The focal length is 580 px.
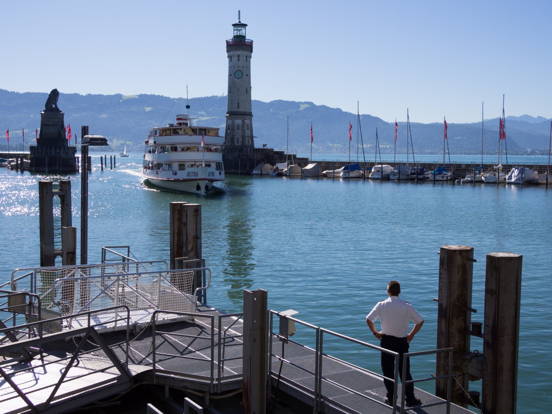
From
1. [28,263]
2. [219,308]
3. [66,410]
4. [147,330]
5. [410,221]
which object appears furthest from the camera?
[410,221]

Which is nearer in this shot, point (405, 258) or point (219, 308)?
point (219, 308)

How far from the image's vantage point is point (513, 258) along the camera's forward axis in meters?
7.74

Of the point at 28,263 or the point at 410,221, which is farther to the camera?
the point at 410,221

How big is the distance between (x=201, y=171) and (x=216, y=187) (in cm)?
940

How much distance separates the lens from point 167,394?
882 centimetres

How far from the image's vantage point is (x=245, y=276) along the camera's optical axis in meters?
22.5

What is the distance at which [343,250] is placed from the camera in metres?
28.2

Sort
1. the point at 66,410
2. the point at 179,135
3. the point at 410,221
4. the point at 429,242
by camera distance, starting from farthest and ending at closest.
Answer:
the point at 179,135 → the point at 410,221 → the point at 429,242 → the point at 66,410

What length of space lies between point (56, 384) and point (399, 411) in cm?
451

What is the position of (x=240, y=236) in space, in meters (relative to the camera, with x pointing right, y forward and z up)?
(-2.04, 33.18, -1.71)

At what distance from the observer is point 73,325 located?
10.4 metres

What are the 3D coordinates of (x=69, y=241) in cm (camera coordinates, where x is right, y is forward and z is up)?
(-560, 1569, -93)

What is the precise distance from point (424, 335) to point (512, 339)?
25.1ft

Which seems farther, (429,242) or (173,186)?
(173,186)

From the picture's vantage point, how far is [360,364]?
13.3m

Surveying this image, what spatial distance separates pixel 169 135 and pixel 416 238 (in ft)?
117

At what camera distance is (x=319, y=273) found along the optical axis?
2263 cm

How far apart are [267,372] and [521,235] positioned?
30.3 m

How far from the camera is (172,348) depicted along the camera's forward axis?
32.1 ft

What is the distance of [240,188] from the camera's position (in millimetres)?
74233

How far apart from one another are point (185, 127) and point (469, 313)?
5363cm

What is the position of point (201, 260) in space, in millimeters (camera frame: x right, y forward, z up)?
(-1788, 13876, -1287)
